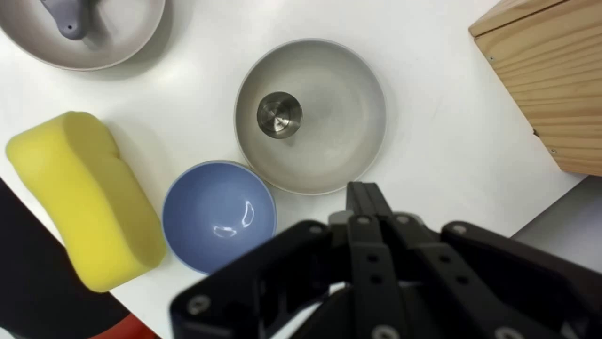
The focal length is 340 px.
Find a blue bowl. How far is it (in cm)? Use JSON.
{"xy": [216, 216], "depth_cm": 51.3}
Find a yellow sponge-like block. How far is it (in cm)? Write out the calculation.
Position in the image: (70, 188)
Endpoints: (45, 122), (137, 276)
Size in pixels = √((137 − 45)² + (276 − 122)²) = 179 px
Physical size ≈ 21.1 cm
Distance from the camera = focal length × physical size / size in pixels = 340 × 21.1 / 179 = 40.1 cm
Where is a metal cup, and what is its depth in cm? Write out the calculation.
Position in the image: (279, 115)
Endpoints: (279, 92), (279, 139)
Size in pixels = 139 − 92 = 47 px
Physical size ≈ 6.1 cm
Distance from the camera = focal length × physical size / size in pixels = 340 × 6.1 / 47 = 44.1 cm
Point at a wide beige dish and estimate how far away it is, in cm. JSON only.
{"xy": [343, 118], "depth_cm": 53.8}
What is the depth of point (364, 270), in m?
0.093
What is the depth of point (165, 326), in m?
0.078
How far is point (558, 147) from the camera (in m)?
0.562
